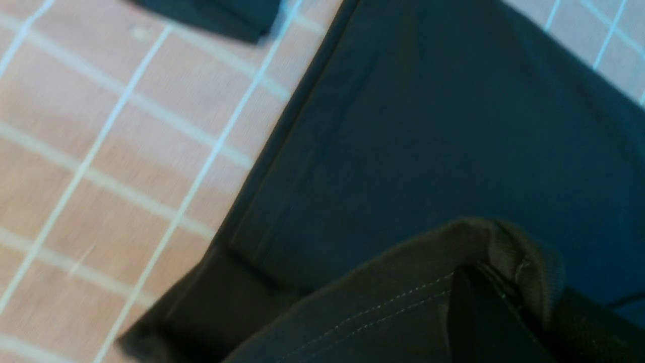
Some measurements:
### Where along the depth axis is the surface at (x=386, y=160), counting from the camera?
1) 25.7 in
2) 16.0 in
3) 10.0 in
3

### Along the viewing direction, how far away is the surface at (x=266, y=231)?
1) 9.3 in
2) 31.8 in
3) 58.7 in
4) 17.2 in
1

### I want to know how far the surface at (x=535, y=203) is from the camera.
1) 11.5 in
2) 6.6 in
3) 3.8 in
1

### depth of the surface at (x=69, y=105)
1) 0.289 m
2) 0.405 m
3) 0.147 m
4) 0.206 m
4

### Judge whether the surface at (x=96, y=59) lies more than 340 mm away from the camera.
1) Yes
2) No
2

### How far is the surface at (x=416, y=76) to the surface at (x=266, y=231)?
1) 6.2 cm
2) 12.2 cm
2

